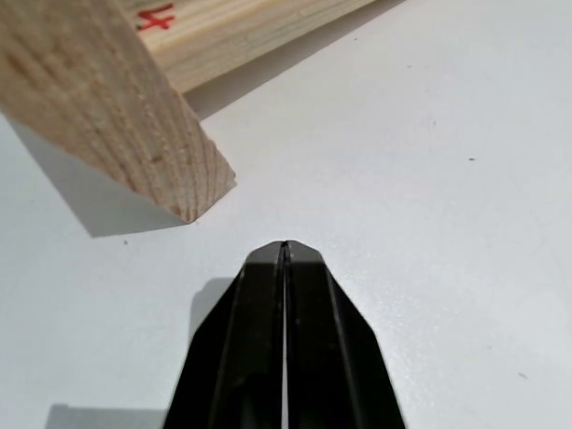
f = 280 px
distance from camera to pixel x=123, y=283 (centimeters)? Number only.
9.7
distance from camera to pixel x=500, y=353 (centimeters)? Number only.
8.5
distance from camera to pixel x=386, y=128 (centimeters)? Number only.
12.2
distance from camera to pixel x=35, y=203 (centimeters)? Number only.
11.1
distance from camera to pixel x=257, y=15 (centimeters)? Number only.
9.7
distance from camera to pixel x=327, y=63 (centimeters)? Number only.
13.5
